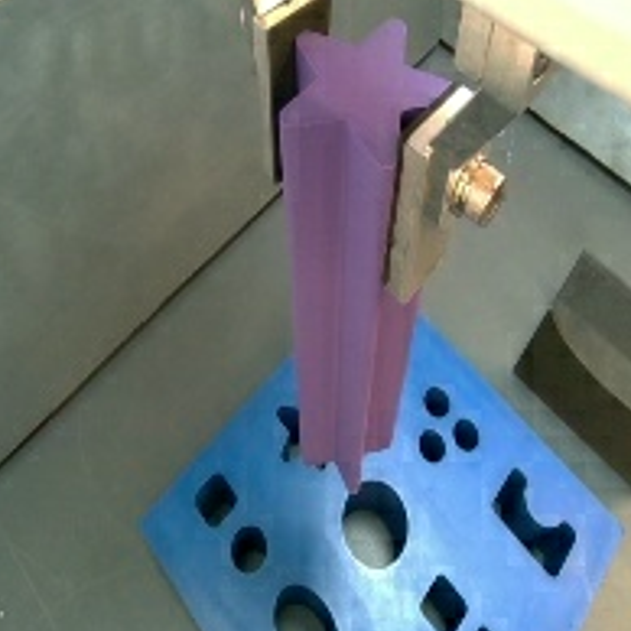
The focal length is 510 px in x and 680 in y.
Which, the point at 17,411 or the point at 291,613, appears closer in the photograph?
the point at 291,613

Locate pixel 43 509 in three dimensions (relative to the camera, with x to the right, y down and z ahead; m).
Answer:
(-0.198, 0.106, 0.370)

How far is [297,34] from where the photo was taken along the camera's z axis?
0.14 m

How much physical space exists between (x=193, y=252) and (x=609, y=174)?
0.44 m

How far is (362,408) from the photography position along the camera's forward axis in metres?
0.19

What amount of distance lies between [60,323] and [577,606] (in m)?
0.39

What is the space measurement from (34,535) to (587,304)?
470 millimetres

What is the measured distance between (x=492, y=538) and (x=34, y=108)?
0.39m

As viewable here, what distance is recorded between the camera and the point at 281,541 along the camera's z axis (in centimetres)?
32.3

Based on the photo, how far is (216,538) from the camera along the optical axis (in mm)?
321

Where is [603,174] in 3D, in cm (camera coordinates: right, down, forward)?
(31.1, -11.5, 54.5)

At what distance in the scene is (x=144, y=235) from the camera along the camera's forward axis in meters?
0.42

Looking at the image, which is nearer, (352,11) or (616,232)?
(616,232)

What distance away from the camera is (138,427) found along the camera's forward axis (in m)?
0.40

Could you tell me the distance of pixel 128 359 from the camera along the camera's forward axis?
422 millimetres

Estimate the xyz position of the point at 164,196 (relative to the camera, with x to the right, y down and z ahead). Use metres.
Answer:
(-0.128, -0.075, 0.429)

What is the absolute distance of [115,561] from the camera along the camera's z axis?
14.08 inches

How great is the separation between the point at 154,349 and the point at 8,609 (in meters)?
0.17

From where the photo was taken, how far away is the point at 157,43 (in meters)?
0.41

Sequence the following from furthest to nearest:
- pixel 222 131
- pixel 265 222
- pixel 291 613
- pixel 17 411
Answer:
1. pixel 265 222
2. pixel 222 131
3. pixel 17 411
4. pixel 291 613

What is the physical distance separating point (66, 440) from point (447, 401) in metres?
0.29

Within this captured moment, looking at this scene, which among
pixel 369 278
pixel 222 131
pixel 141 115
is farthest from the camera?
pixel 222 131

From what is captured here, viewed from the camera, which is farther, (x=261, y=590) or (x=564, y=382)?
(x=564, y=382)
